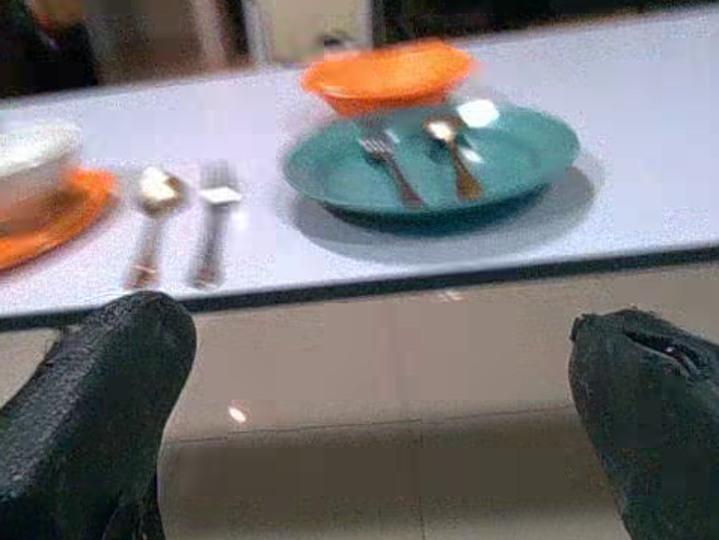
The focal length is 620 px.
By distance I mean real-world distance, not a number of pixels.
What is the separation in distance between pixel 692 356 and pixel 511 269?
297mm

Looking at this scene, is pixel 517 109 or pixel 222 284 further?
pixel 517 109

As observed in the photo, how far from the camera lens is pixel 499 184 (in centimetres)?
44.7

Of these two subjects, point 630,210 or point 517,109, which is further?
point 517,109

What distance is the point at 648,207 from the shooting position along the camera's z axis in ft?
1.327

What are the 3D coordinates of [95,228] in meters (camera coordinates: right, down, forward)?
(-0.202, -0.032, 0.464)

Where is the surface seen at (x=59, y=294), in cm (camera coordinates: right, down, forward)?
(-19.2, 1.6, 38.6)

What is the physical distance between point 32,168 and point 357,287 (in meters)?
0.272

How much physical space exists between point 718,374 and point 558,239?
32.1 centimetres

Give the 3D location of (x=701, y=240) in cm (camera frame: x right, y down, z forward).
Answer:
(19.8, -1.7, 36.6)

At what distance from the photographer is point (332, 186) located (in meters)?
0.446

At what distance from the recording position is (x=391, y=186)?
18.15 inches

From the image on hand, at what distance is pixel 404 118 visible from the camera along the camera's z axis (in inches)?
21.02

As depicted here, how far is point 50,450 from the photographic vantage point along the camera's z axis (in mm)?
60

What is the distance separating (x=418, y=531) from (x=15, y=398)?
1030 millimetres

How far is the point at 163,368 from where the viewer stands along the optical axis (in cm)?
8.6

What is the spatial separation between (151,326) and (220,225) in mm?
368

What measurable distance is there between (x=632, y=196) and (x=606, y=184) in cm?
2.2

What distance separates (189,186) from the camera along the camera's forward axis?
0.513 m

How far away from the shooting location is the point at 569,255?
0.365m
